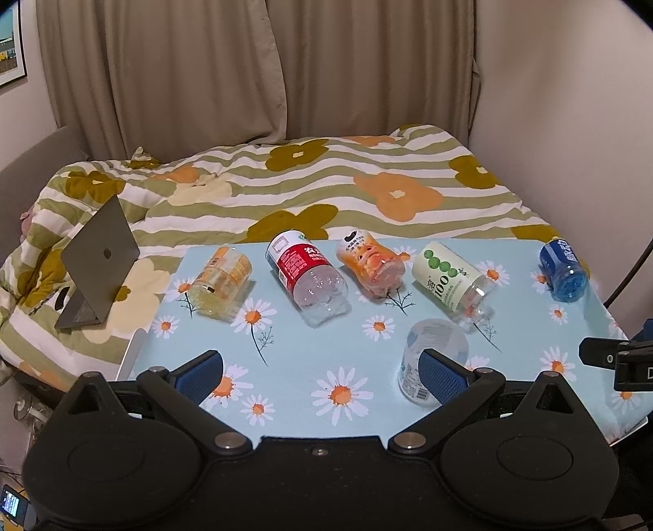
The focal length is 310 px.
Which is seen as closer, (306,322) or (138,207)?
(306,322)

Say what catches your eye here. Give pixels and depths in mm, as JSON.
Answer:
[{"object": "table", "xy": [359, 367], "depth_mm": 328}]

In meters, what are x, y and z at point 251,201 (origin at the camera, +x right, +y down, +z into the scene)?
(-0.223, -0.268, 0.949)

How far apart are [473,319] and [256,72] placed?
4.166ft

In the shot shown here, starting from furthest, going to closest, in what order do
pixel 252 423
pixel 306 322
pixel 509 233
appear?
pixel 509 233, pixel 306 322, pixel 252 423

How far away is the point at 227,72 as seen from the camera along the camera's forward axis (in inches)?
42.10

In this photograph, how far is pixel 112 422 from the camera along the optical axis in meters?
0.06

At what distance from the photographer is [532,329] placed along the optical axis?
1.115 feet

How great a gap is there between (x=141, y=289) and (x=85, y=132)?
48.59 inches

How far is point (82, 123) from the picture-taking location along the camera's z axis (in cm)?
107.4

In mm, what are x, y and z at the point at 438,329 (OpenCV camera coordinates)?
(112, 43, 271)

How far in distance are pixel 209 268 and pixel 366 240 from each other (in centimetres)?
20.5

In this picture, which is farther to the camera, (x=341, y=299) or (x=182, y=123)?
(x=182, y=123)

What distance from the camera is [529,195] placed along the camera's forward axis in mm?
950

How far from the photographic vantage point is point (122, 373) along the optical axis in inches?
11.24

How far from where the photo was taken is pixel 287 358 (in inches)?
13.39

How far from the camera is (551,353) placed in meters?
0.31

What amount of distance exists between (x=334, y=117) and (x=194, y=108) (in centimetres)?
69.3
